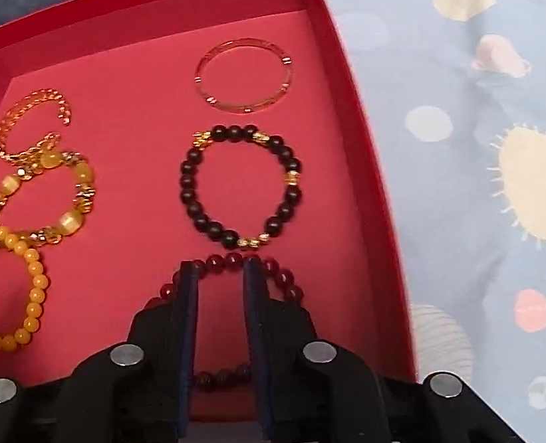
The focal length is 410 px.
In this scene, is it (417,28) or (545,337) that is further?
(417,28)

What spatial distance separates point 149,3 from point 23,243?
168 millimetres

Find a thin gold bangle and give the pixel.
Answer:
[246,76]

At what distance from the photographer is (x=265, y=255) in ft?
0.561

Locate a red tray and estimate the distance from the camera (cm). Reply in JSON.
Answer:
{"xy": [375, 192], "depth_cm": 13.1}

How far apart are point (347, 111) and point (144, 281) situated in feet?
0.374

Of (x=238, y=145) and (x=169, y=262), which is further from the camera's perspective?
(x=238, y=145)

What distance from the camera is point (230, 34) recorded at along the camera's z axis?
244 millimetres

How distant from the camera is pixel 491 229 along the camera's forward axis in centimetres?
16.1

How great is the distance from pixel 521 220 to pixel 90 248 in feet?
0.655

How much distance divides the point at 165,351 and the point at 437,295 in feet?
0.368

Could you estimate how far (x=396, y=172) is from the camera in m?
0.183

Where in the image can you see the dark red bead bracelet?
(217, 262)

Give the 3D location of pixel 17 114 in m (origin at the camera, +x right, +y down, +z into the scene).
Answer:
(-0.175, -0.071, 0.238)

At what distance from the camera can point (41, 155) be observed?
0.699ft

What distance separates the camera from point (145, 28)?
0.246 meters

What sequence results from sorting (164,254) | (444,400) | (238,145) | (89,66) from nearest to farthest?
1. (444,400)
2. (164,254)
3. (238,145)
4. (89,66)

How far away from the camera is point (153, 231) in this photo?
185 millimetres

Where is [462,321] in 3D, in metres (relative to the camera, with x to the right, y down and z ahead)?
(0.074, 0.040, 0.146)

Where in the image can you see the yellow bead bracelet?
[36, 291]

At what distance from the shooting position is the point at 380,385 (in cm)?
7.9
